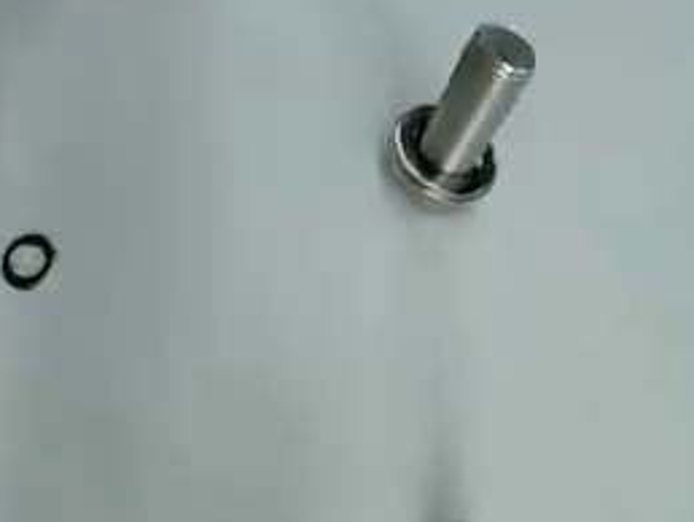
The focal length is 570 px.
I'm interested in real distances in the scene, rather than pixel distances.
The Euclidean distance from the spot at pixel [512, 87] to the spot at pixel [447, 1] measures 0.125 m.
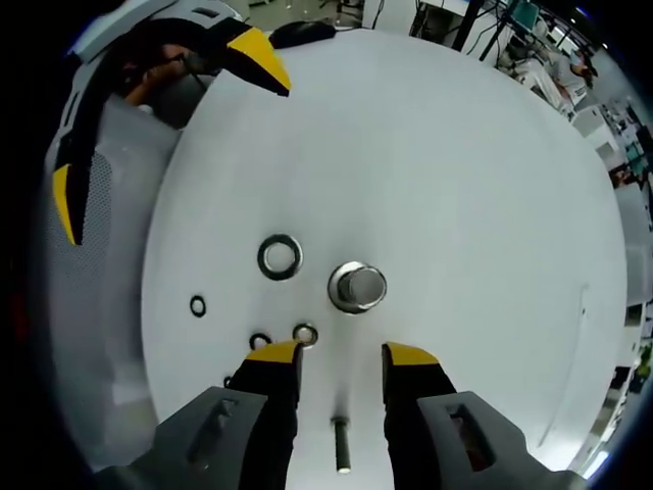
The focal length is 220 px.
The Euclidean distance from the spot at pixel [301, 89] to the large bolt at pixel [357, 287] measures 0.229 m.
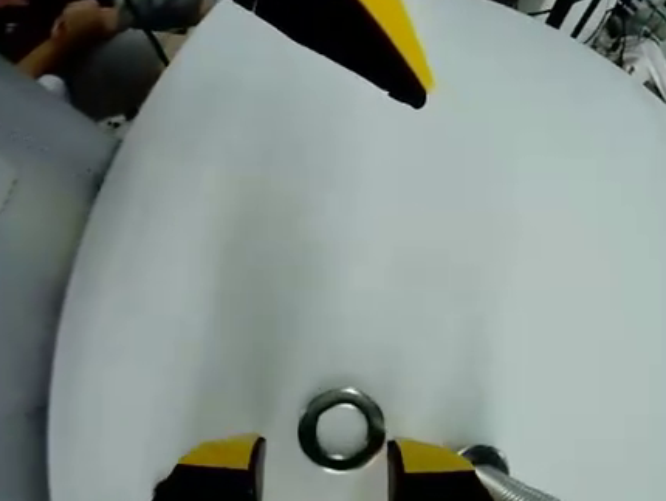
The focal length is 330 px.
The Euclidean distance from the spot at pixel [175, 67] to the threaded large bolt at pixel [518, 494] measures 0.304 m.
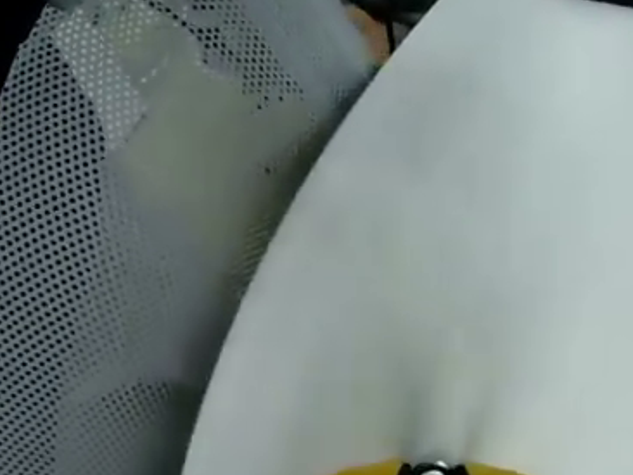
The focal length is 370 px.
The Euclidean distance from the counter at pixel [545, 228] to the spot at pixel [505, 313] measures 0.043 m.
